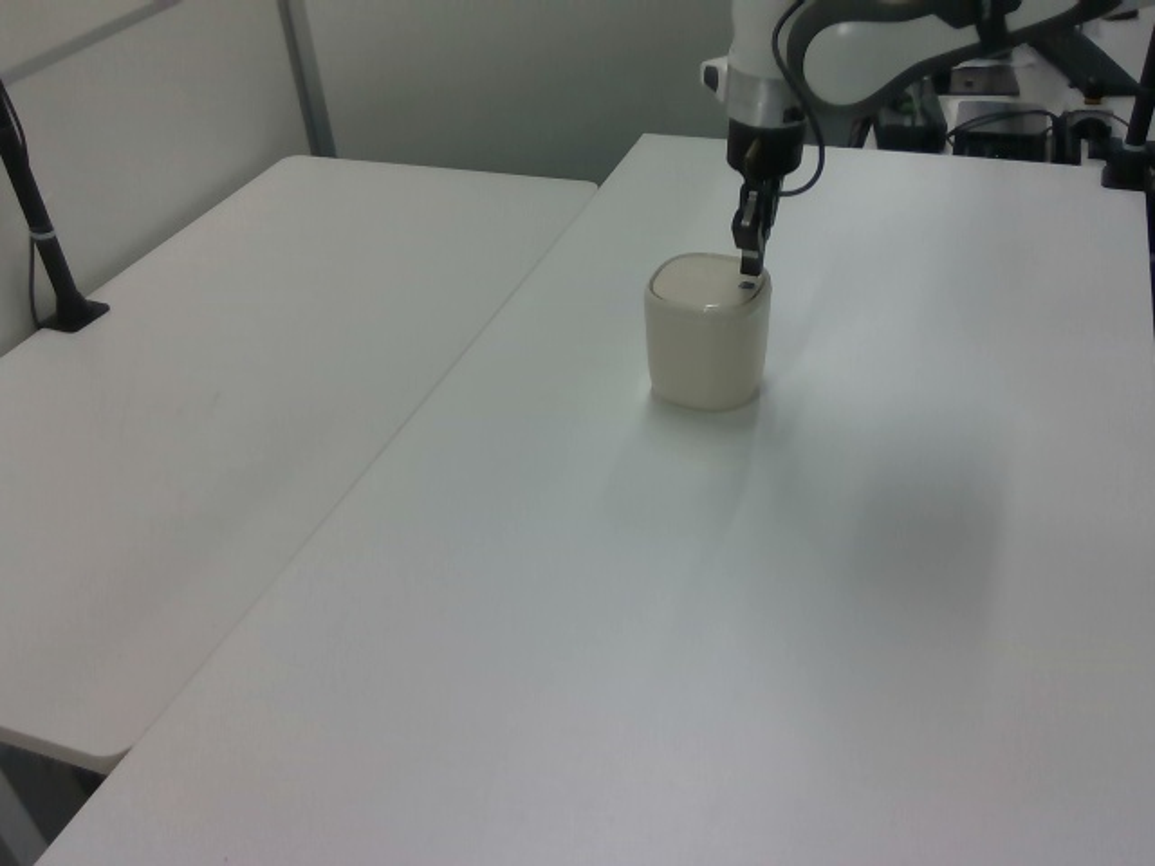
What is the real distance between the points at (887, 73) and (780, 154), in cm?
19.0
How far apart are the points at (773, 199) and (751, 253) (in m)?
0.073
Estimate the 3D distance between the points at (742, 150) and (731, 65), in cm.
8.1
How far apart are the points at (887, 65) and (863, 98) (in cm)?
3.2
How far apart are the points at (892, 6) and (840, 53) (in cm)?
5.1
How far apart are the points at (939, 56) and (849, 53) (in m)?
0.069
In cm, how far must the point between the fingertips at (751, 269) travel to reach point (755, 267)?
2.0
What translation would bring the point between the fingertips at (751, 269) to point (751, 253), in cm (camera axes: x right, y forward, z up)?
-0.4, -2.7, 1.3
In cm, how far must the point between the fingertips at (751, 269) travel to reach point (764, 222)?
7.2
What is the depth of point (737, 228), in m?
1.093
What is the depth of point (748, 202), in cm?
109.2
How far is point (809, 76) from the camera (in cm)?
90.2
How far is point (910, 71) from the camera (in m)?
0.878
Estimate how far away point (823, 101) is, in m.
0.912
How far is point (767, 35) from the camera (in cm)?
98.2
